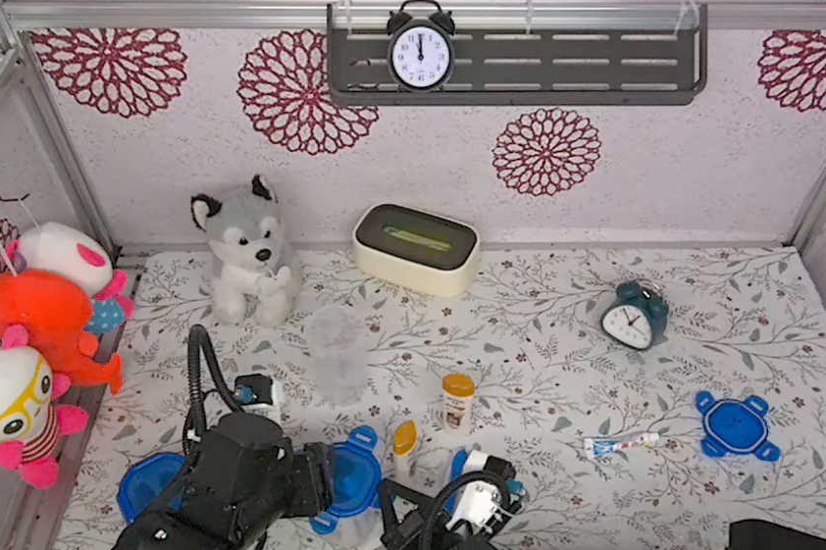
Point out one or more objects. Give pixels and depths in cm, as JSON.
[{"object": "orange red plush toy", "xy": [38, 309], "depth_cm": 91.1}, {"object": "white pink plush", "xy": [48, 246], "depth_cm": 96.3}, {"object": "white plush with glasses", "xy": [5, 401], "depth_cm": 81.7}, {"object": "grey husky plush toy", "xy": [257, 275], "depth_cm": 104.9}, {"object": "cream tissue box", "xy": [432, 253], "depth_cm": 115.1}, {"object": "green teal alarm clock", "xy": [636, 320], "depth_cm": 107.7}]
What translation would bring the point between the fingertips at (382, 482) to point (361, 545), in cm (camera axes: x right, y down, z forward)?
-3.1, 10.1, 10.3
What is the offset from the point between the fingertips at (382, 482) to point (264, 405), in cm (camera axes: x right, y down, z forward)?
-11.1, -9.6, -8.8
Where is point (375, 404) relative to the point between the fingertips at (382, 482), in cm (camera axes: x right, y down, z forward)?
-2.3, -5.8, 24.1
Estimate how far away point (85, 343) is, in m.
0.995
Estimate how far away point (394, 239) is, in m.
1.178
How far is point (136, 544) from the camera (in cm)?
56.3
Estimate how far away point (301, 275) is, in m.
1.200
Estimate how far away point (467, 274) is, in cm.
113.4
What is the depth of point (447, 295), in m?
1.167
